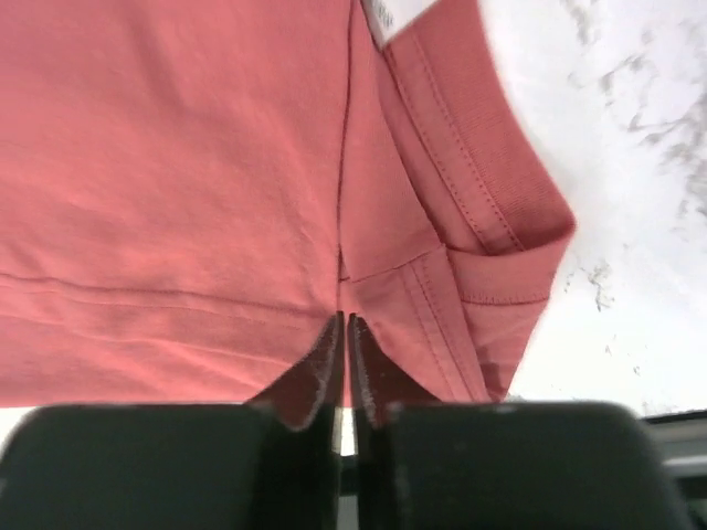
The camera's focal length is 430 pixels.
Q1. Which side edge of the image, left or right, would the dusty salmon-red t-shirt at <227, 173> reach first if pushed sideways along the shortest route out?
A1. Left

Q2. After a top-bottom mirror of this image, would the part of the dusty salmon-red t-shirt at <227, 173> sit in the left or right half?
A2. Left

